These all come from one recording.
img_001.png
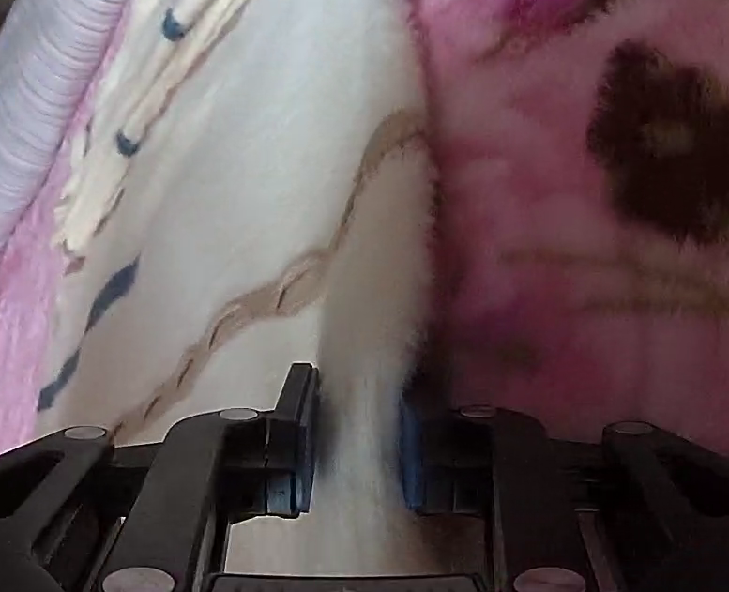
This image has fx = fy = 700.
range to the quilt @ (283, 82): 26.2 centimeters.
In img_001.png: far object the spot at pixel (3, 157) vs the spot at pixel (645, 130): The spot at pixel (3, 157).
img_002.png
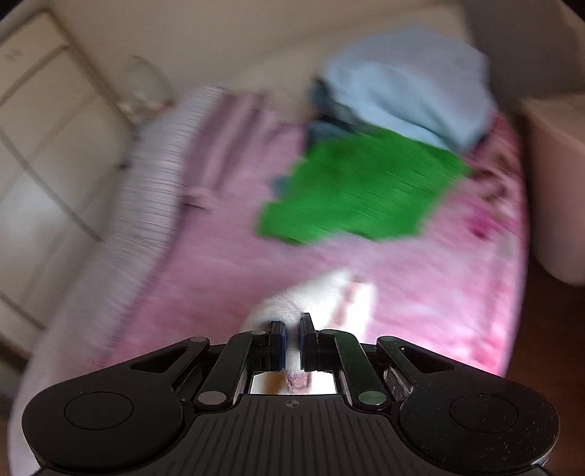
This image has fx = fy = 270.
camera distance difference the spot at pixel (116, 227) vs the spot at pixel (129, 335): 24.2 centimeters.
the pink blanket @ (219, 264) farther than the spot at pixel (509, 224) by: 28.1 centimeters.
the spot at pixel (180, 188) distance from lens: 71.0 centimeters.
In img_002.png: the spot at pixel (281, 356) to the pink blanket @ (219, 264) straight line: 53.5 centimeters.
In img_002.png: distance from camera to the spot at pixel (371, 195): 41.5 centimeters.
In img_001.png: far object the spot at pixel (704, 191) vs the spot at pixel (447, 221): The spot at pixel (447, 221).
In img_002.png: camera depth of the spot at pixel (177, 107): 69.1 centimeters.
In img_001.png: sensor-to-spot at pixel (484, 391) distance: 15.6 centimeters.
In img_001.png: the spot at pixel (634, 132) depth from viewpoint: 13.5 centimeters.
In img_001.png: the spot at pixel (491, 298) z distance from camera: 16.1 centimeters.
